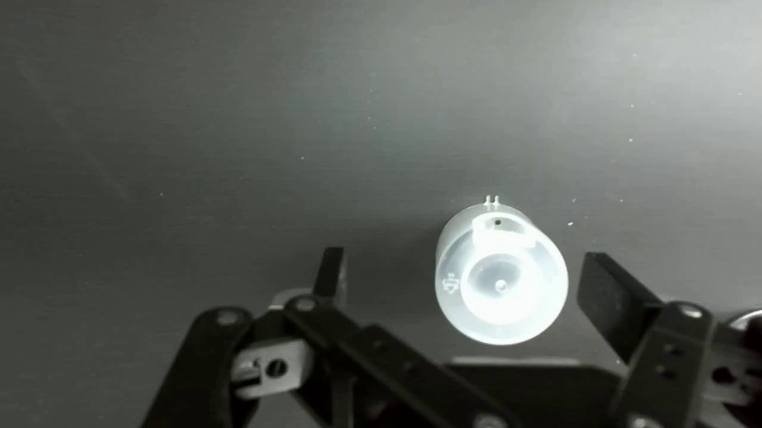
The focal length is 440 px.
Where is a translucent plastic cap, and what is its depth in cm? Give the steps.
Location: (501, 266)
Opposite edges: (451, 323), (540, 230)
Size in the image = √((540 - 451)² + (323 - 230)²) = 129 px
True size ≈ 5.8 cm
Depth = focal length × true size / size in the image = 440 × 5.8 / 129 = 19.8 cm
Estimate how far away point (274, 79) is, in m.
0.246
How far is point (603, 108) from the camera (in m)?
0.229
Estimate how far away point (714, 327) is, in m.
0.114
